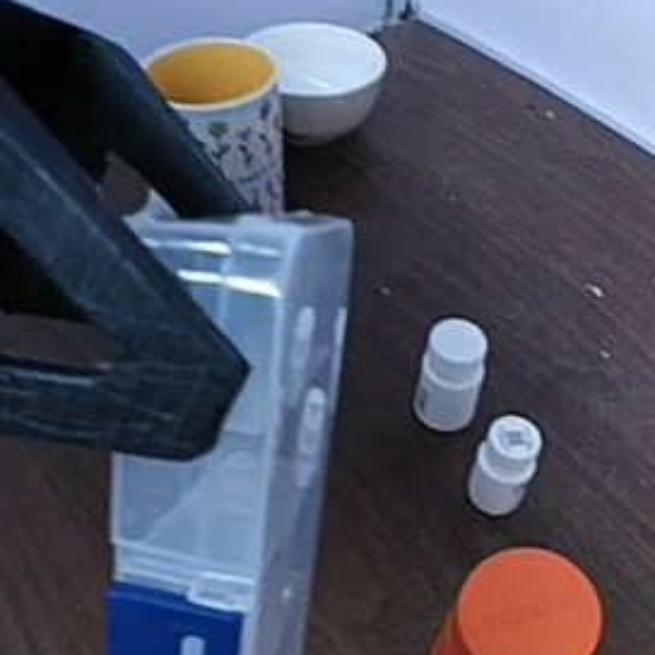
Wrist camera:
**A robot computes the horizontal offset from the labelled bottle seen at (x=449, y=384) to the blue latch in image pixels, with x increasing rightward. Is that offset negative or positive?**
negative

**For a loop over y counting up from 0 in top-left-origin pixel coordinates, which is reached first, the orange bottle seen at (x=526, y=624) or the cream mug?**
the cream mug

**Seen from the reverse side of a transparent slide of this photo, which side of the cream mug is the labelled bottle seen at (x=449, y=384) on: left or right?**
left

**If pixel size alone were used to judge real size, would that method underestimate or overestimate the blue latch relative to the orange bottle seen at (x=526, y=624)?**
overestimate

**Mirror this picture across its vertical midline: is the blue latch now left or right of centre?**
right

**For an observer way out past the orange bottle seen at (x=526, y=624) and the blue latch, facing the camera, which would be the foreground object, the orange bottle seen at (x=526, y=624) or the blue latch?**
the orange bottle

